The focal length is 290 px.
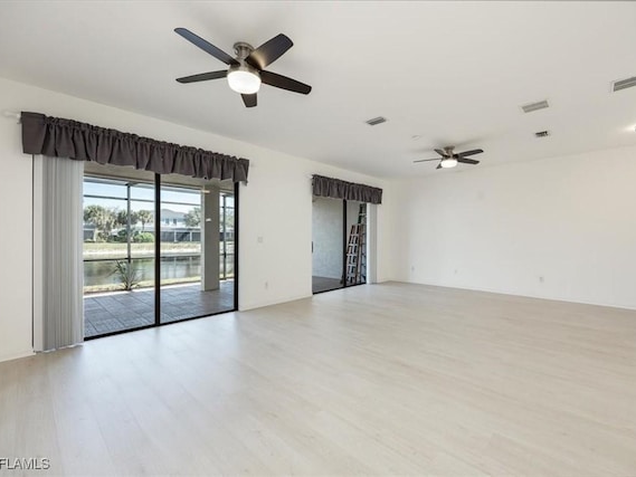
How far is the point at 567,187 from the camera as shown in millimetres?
5298

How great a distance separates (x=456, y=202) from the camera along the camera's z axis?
6789mm

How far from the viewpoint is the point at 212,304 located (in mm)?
5280

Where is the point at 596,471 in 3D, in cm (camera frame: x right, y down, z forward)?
(147, 123, 149)

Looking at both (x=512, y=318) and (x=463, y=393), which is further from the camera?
(x=512, y=318)

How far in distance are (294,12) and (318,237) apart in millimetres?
7123

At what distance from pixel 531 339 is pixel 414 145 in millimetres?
3266

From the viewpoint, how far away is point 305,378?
257cm

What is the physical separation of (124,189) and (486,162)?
283 inches

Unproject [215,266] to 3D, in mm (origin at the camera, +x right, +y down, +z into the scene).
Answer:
(-2254, 621, 6612)

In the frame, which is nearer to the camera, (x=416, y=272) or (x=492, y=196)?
(x=492, y=196)

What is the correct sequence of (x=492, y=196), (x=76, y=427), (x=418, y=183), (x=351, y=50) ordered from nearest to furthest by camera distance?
1. (x=76, y=427)
2. (x=351, y=50)
3. (x=492, y=196)
4. (x=418, y=183)

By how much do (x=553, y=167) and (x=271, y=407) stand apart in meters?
6.43

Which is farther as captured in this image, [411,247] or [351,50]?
[411,247]

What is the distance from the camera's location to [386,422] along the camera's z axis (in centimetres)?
195

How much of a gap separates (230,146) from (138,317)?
2.92 metres

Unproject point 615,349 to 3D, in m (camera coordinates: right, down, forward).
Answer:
(3.27, 1.21, 3.08)

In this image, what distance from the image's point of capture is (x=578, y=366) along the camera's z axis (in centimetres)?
267

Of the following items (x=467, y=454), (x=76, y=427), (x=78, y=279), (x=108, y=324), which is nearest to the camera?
(x=467, y=454)

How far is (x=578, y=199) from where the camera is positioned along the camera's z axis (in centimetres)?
518

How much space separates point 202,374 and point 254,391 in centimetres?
59

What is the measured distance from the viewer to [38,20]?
2203 mm

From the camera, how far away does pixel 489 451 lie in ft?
5.46
